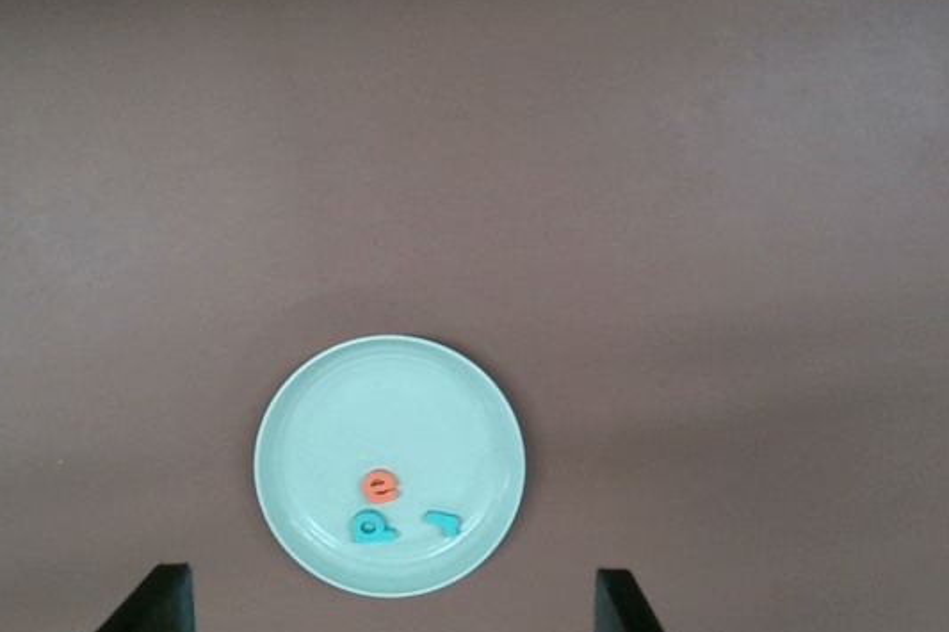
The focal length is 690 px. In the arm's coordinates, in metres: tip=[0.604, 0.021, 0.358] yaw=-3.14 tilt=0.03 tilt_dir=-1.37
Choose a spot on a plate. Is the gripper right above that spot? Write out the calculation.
Plate: at (389, 445)
Spot straight below the gripper: (430, 374)
Offset right in the picture ≈ -0.032 m
Offset up in the picture ≈ -0.055 m
Picture right, in the arm's axes = (cos(yaw), sin(yaw)) = (cos(-3.14), sin(-3.14)) = (-1.000, -0.002)
Picture up, in the arm's axes = (-sin(yaw), cos(yaw)) = (0.002, -1.000)
Move = offset right × picture right + offset up × picture up = -0.032 × (-1.000, -0.002) + (-0.055) × (0.002, -1.000) = (0.032, 0.055) m
New position = tip + move = (0.604, 0.021) + (0.032, 0.055) = (0.636, 0.076) m
Length of the move = √(0.032² + 0.055²) = 0.064 m
Lined up (within 0.02 m)? 0.064 ≥ 0.02, so no
